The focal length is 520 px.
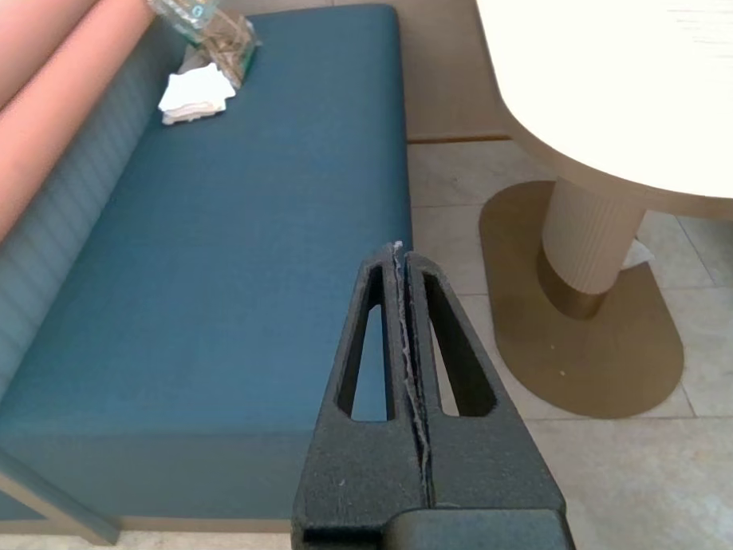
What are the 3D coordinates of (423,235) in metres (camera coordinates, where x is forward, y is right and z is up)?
(1.417, 0.154, 0.105)

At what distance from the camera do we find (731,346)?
1161mm

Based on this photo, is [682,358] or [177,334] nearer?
[177,334]

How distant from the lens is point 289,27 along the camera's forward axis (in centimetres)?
128.1

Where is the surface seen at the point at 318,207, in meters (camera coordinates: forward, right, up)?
(0.791, -0.073, 0.102)

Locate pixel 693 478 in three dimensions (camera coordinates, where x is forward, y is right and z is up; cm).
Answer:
(96.3, 60.0, -37.4)

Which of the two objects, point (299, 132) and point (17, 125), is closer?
point (17, 125)

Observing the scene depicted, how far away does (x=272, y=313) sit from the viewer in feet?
2.142

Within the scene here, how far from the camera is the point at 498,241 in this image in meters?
1.379

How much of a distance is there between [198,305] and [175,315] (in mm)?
32

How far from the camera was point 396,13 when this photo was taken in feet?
4.517

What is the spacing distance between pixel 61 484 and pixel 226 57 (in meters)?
0.853

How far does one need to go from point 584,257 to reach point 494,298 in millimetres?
238

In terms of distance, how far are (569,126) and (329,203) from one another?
44.2cm

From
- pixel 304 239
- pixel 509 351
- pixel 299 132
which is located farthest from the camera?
pixel 509 351

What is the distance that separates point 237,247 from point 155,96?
50.5 cm

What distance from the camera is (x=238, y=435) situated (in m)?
0.551

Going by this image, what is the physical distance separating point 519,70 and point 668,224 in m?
1.159

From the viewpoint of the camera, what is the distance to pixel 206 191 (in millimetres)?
838

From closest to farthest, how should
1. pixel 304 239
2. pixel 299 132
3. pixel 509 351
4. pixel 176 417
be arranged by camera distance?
pixel 176 417
pixel 304 239
pixel 299 132
pixel 509 351

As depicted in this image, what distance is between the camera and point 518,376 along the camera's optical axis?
1111 millimetres

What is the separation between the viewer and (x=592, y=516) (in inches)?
35.98

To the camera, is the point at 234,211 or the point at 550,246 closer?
the point at 234,211
